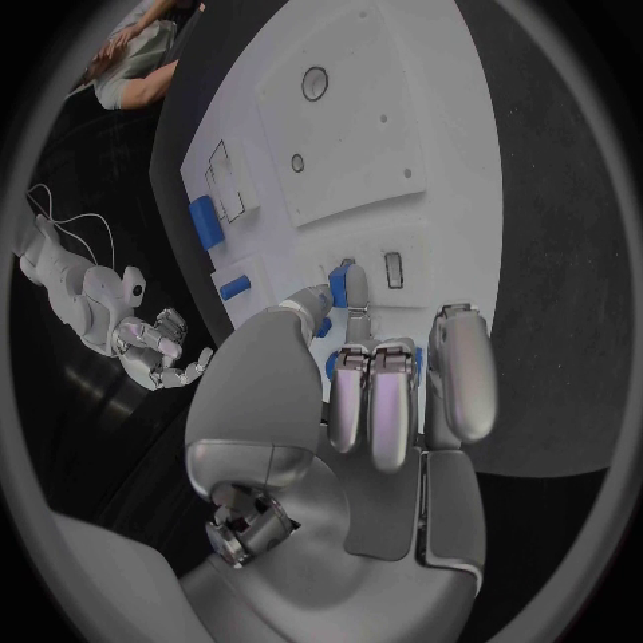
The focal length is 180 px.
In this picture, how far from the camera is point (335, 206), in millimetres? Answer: Roughly 125 millimetres from the viewpoint.
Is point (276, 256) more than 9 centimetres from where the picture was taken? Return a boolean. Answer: True
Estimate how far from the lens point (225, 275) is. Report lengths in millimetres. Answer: That's 257 millimetres.
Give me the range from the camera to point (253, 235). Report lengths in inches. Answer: Looks like 7.9 inches.
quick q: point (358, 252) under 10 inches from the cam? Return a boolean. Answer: True
